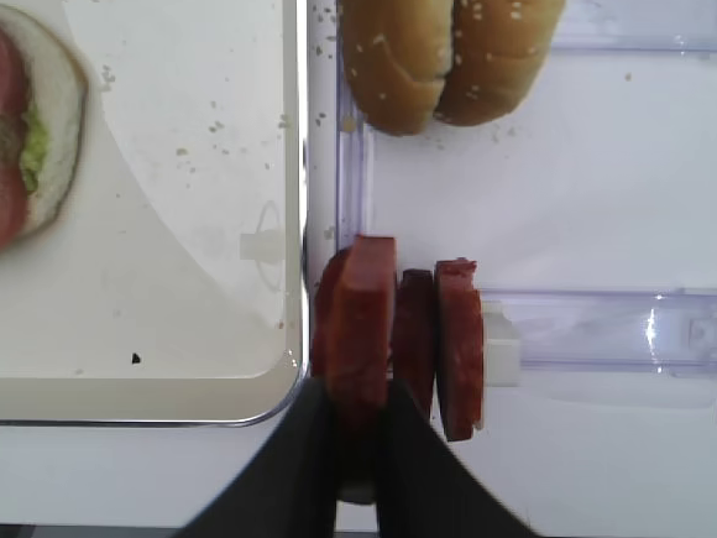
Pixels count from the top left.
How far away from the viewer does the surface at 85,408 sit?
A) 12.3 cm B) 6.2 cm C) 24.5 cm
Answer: C)
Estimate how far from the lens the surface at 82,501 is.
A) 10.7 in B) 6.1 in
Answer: A)
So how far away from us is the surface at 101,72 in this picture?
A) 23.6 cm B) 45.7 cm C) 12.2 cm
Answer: A)
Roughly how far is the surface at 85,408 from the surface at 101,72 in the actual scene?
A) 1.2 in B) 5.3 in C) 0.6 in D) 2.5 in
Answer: B)
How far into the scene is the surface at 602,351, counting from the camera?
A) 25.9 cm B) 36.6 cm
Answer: A)
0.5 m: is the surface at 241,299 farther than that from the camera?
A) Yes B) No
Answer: B)
